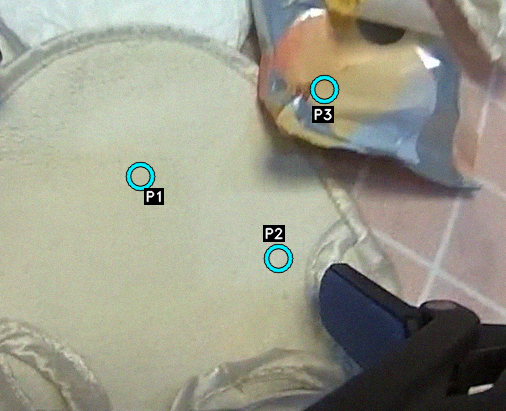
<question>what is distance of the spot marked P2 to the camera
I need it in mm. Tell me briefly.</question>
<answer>183 millimeters.</answer>
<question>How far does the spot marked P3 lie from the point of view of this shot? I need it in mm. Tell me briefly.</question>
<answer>Depth: 183 millimeters.</answer>
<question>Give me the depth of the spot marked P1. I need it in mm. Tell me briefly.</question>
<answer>Maybe 178 millimeters.</answer>
